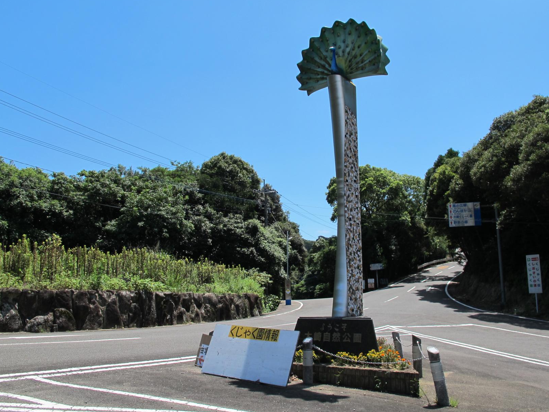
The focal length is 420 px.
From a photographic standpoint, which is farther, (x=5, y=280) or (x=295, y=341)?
(x=5, y=280)

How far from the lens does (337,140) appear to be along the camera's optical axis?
30.4 feet

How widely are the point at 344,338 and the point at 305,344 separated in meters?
1.14

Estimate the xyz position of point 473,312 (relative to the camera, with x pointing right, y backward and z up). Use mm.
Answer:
(11034, -23550, -5892)

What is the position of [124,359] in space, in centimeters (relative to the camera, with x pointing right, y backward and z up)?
(-294, -820, -300)

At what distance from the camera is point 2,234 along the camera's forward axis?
910 inches

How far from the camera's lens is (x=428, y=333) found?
1535cm

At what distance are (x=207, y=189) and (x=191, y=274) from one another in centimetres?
1892

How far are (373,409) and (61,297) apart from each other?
11.3 m

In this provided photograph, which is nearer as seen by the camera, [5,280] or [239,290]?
[5,280]

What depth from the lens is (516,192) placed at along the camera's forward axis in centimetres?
2080

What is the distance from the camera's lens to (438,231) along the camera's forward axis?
34540mm

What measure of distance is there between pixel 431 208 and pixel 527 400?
103 ft

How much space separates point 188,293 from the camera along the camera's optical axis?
1893 centimetres

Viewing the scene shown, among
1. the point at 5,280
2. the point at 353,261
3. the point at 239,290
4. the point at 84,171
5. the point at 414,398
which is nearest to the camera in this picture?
the point at 414,398

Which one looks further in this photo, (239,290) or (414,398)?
(239,290)

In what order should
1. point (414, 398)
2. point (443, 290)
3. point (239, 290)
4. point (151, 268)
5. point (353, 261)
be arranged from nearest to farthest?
point (414, 398)
point (353, 261)
point (151, 268)
point (239, 290)
point (443, 290)

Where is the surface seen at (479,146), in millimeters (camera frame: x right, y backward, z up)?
(13349, -27562, 3859)

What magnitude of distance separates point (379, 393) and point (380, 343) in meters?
2.23

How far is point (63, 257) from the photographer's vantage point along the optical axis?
49.7ft

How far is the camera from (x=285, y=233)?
4578 cm

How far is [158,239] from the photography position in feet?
93.8

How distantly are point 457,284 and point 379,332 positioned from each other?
25.9 meters
